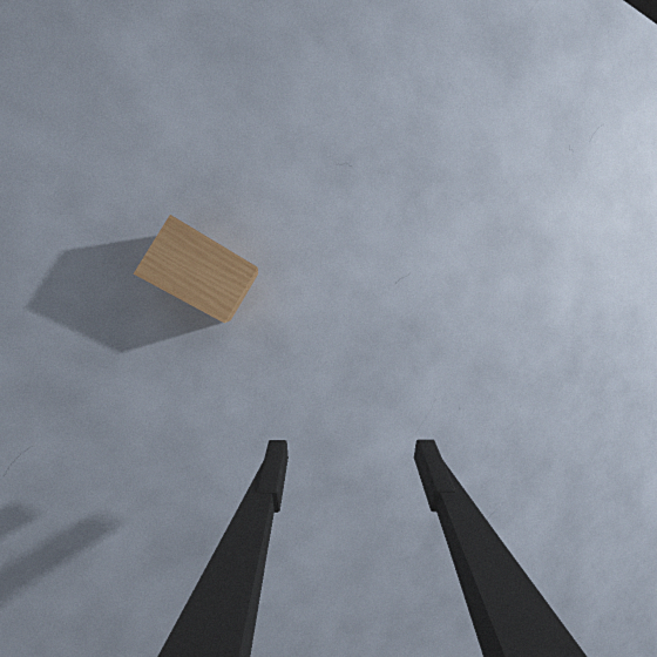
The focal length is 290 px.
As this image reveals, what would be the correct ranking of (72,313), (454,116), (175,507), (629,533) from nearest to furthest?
(72,313) < (175,507) < (454,116) < (629,533)

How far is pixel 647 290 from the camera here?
300 mm

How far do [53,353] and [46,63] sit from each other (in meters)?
0.177

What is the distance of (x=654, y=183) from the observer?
29.2cm

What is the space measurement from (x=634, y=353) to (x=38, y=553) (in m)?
0.533

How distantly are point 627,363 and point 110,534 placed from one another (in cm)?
47.9

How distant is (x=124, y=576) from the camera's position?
0.209 metres

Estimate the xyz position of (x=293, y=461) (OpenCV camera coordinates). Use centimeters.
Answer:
(-2.7, 10.4, 23.0)

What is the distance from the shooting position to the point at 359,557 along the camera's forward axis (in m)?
0.249

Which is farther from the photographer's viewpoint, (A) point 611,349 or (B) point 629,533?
(B) point 629,533

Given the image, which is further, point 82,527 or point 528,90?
point 528,90

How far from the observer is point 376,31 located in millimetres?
221

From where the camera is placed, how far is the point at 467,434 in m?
0.264

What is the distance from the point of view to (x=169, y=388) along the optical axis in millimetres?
206

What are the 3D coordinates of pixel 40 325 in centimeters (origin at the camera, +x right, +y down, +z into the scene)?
(-18.3, -0.2, 18.7)

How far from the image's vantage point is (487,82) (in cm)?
24.4

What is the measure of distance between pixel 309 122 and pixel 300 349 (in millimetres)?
167
